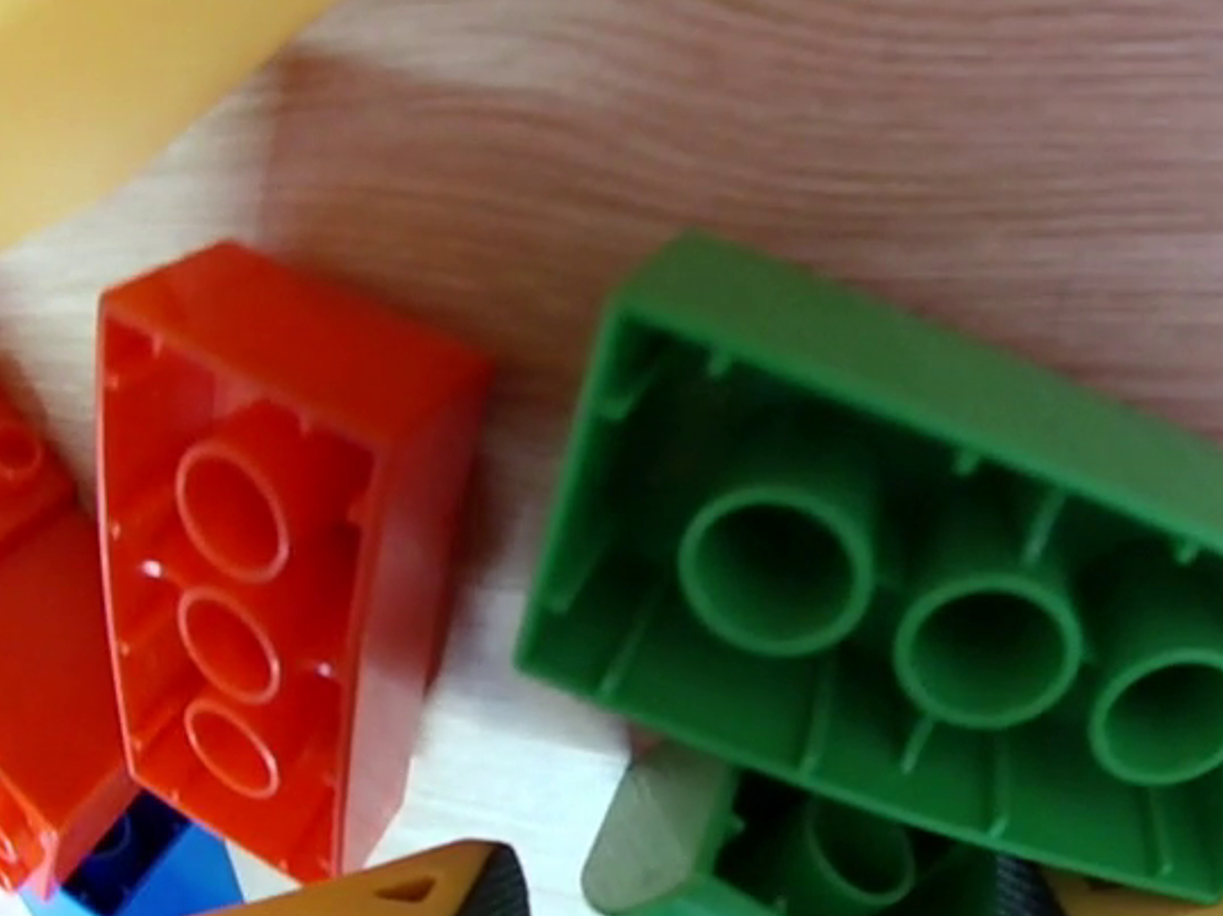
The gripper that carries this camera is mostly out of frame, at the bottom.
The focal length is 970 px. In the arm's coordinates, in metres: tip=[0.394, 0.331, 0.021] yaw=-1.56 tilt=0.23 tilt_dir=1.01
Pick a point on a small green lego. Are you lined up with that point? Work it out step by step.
Small green lego: pixel (805, 903)
Going straight down, the gripper lands at: (767, 887)
Gap right in the image ≈ 0.005 m
Gap up in the image ≈ 0.010 m
Image right, in the arm's axes = (cos(yaw), sin(yaw)) = (cos(-1.56), sin(-1.56)) = (0.011, -1.000)
Image up, in the arm's axes = (-sin(yaw), cos(yaw)) = (1.000, 0.011)
Move = gap right * image right + gap up * image up = 0.005 * (0.011, -1.000) + 0.010 * (1.000, 0.011) = (0.010, -0.005) m
New position = tip + move = (0.394, 0.331) + (0.010, -0.005) = (0.404, 0.326) m
Distance to move = sqrt(0.010^2 + (-0.005)^2) = 0.011 m
Lined up (within 0.02 m)? 0.011 < 0.02, so yes
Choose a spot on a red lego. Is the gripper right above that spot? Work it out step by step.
Red lego: pixel (271, 551)
Going straight down, the gripper lands at: (767, 887)
Gap right in the image ≈ -0.043 m
Gap up in the image ≈ 0.040 m
Image right, in the arm's axes = (cos(yaw), sin(yaw)) = (cos(-1.56), sin(-1.56)) = (0.011, -1.000)
Image up, in the arm's axes = (-sin(yaw), cos(yaw)) = (1.000, 0.011)
Move = gap right * image right + gap up * image up = -0.043 * (0.011, -1.000) + 0.040 * (1.000, 0.011) = (0.040, 0.043) m
New position = tip + move = (0.394, 0.331) + (0.040, 0.043) = (0.434, 0.374) m
Distance to move = sqrt(0.040^2 + 0.043^2) = 0.059 m
Lined up (within 0.02 m)? 0.059 >= 0.02, so no
